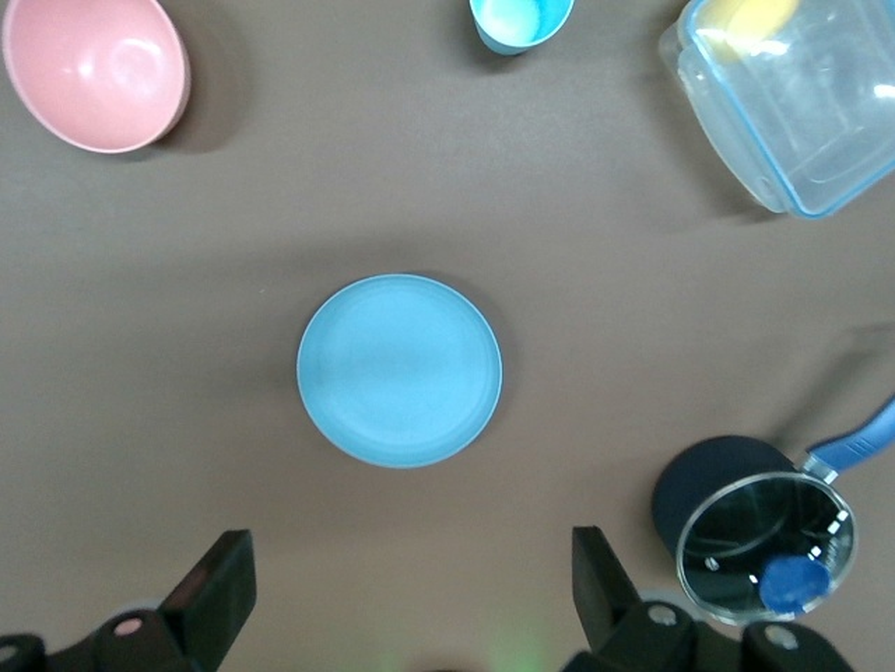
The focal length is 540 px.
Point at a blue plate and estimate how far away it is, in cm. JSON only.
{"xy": [399, 357], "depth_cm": 54.4}
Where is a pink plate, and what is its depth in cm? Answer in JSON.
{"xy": [98, 69], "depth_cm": 46.5}
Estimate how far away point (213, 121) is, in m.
0.484
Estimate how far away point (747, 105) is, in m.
0.440
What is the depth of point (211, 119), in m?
0.484
